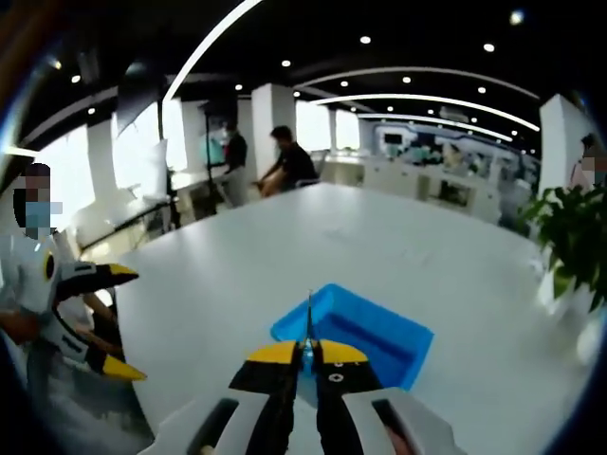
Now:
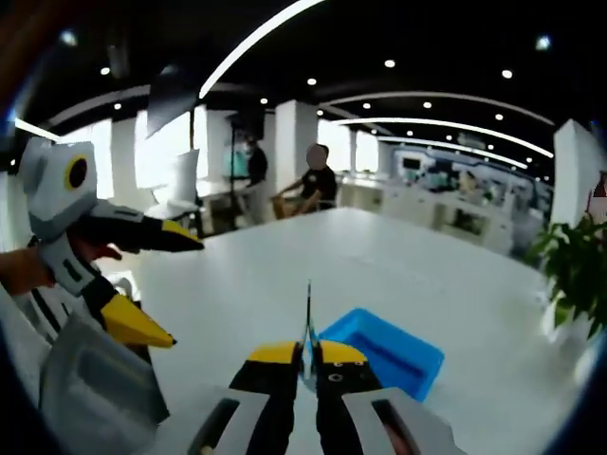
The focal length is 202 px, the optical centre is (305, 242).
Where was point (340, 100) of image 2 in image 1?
[317, 79]
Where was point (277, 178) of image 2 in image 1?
[257, 162]
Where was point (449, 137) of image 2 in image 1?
[430, 112]
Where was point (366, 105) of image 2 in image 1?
[344, 83]
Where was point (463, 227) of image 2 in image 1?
[449, 200]
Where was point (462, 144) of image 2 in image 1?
[444, 118]
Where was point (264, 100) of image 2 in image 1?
[238, 87]
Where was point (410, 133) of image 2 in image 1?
[390, 108]
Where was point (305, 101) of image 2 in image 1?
[281, 84]
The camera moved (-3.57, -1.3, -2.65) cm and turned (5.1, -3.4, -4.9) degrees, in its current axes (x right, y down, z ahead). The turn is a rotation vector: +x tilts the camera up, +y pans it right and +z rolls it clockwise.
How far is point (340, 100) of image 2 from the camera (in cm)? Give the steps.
In image 1: (317, 79)
Lens distortion: too large to triangulate
Depth ≈ 329.6 cm
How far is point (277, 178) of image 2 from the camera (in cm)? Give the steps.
In image 1: (257, 162)
Lens distortion: too large to triangulate
Depth ≈ 415.5 cm
